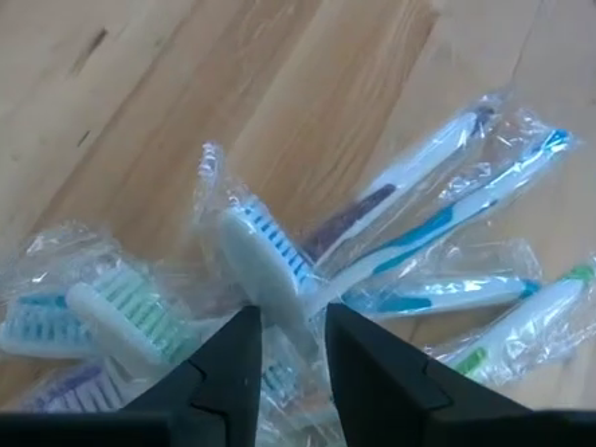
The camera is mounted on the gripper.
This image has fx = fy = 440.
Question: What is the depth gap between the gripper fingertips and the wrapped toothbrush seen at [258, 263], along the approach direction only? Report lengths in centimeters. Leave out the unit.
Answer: 0.7

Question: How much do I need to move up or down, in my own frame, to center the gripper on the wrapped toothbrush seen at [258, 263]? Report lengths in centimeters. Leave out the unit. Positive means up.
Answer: 1.3

